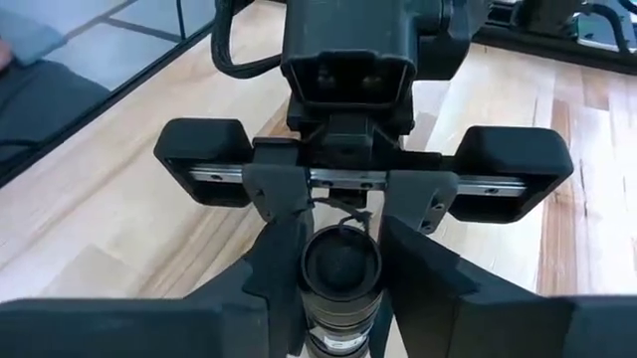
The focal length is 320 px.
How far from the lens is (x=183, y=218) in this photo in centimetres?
23.8

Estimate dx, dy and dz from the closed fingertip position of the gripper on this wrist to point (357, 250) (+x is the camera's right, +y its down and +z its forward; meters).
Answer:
(0.001, 0.002, -0.016)

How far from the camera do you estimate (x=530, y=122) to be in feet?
0.98

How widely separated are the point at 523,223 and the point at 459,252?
58 mm

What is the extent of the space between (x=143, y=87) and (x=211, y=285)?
35.5 centimetres

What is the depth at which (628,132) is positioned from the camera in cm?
29.1

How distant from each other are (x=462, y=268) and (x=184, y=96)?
33.2 centimetres

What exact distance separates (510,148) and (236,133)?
0.420ft

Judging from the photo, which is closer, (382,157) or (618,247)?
(382,157)

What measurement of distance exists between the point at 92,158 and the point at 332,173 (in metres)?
0.24

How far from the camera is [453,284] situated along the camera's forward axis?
0.06 m

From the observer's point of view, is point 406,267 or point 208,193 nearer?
point 406,267

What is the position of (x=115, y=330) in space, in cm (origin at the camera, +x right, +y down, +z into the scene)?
(-2.2, 1.7, 3.6)

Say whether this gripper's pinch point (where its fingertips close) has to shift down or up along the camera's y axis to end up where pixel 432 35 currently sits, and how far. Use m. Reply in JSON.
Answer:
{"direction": "up", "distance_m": 0.073}

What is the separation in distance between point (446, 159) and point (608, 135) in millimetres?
238

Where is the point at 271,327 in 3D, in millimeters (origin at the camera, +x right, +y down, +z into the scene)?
(-9, 29, 62)

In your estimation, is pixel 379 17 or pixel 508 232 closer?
pixel 379 17

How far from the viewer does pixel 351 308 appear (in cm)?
8.9

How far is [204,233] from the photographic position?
0.23 metres

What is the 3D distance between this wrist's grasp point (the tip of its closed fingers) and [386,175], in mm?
55

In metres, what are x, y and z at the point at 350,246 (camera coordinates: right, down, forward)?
(0.010, 0.019, 0.093)

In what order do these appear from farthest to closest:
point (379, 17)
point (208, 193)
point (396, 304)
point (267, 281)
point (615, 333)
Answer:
point (208, 193), point (379, 17), point (396, 304), point (267, 281), point (615, 333)

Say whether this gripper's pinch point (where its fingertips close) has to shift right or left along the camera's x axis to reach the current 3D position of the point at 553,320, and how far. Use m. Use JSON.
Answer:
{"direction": "right", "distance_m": 0.018}

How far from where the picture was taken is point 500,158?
0.462ft

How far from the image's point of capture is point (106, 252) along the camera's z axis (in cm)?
22.1

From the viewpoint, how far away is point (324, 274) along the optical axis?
9.0 centimetres

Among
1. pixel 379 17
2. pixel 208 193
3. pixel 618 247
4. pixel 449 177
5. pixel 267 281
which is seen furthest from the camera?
pixel 618 247
